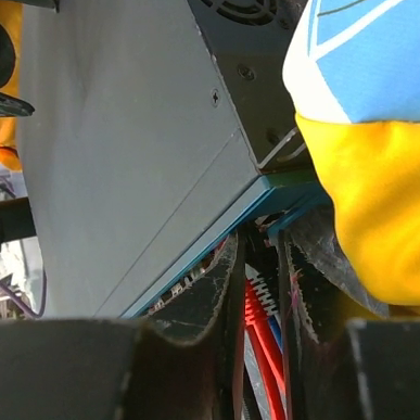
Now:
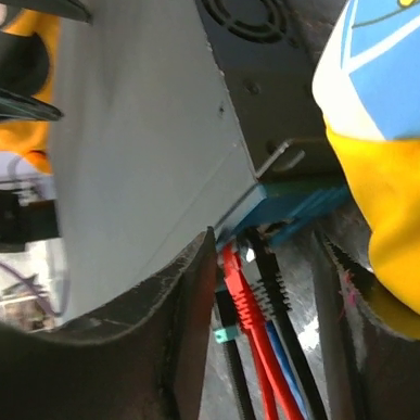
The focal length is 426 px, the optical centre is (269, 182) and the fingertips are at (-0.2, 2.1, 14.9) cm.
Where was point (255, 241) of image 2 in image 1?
[254, 233]
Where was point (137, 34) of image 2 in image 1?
[112, 19]
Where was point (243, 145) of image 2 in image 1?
[242, 135]
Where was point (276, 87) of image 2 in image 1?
[271, 71]
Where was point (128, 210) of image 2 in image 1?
[112, 206]
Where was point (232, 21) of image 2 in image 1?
[220, 2]
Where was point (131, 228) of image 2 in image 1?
[117, 225]
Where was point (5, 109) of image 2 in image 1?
out of view
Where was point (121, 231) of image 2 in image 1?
[104, 229]
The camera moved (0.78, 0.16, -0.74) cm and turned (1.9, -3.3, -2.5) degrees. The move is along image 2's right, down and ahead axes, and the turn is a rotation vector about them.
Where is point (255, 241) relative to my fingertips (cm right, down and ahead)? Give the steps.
Match in image 1: (254, 233)
Lens distortion: small
Without the rotation = (254, 233) rotated by (-1.9, 3.3, 2.5) degrees = (276, 247)
Parallax in x = 276 − 255 = 21 px
Pixels from centre = 276 − 269 = 7 px
Depth = (focal length × move right − pixels from centre × move ahead) ÷ parallax = (426 × 0.78 − 7 × (-0.74)) ÷ 21 = (332.28 − (-5.18)) ÷ 21 = 337.46 ÷ 21 = 16.1 cm
Right of the camera = (x − centre x) × depth ÷ focal length = (255 − 269) × 16.1 ÷ 426 = -0.5 cm
Down from the camera = (y − centre y) × depth ÷ focal length = (241 − 182) × 16.1 ÷ 426 = 2.2 cm
Offset = (right, down, depth) − fingertips = (-0.5, 2.2, 16.1) − (-0.2, 2.1, 14.9) = (-0.3, 0.1, 1.2) cm
Would the fingertips close on that exact spot? maybe
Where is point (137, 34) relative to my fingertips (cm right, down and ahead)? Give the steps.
Match in image 1: (112, 19)
Lens distortion: small
Without the rotation = (112, 19) rotated by (-1.9, 3.3, 2.5) degrees = (148, 32)
Parallax in x = 148 − 137 = 11 px
Pixels from centre = 148 − 269 = -121 px
Depth = (focal length × move right − pixels from centre × move ahead) ÷ parallax = (426 × 0.78 − (-121) × (-0.74)) ÷ 11 = (332.28 − 89.54) ÷ 11 = 242.74 ÷ 11 = 22.1 cm
Right of the camera = (x − centre x) × depth ÷ focal length = (137 − 269) × 22.1 ÷ 426 = -6.8 cm
Down from the camera = (y − centre y) × depth ÷ focal length = (34 − 182) × 22.1 ÷ 426 = -7.7 cm
Offset = (right, down, depth) − fingertips = (-6.8, -7.7, 22.1) − (-0.2, 2.1, 14.9) = (-6.6, -9.8, 7.2) cm
Would the fingertips close on that exact spot? no
